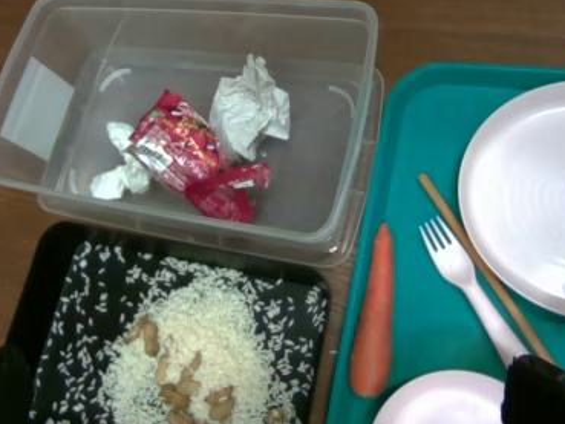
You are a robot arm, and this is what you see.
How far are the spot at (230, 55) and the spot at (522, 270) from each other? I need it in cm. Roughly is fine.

31

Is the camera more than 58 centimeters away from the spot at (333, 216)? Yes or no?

No.

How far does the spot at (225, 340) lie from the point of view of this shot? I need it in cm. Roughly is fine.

41

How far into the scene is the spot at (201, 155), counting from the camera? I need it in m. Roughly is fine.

0.42

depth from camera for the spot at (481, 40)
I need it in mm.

443

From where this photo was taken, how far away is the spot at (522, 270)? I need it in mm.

376

